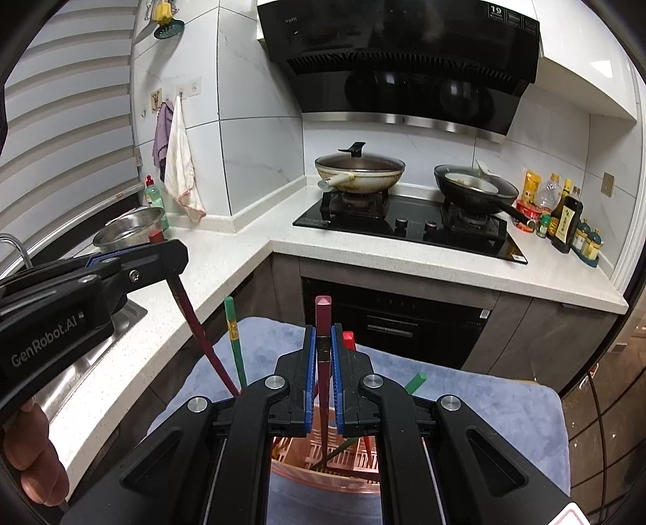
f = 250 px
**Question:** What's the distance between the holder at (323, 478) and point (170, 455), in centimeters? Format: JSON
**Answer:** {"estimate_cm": 18.5}

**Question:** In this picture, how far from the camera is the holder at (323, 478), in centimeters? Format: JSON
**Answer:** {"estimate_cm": 16.9}

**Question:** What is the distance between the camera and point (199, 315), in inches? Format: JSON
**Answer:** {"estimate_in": 18.5}

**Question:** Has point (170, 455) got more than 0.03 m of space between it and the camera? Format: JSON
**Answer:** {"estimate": true}

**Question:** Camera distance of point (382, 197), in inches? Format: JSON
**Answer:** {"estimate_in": 34.4}

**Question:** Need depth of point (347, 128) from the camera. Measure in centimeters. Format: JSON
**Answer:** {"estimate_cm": 100.1}

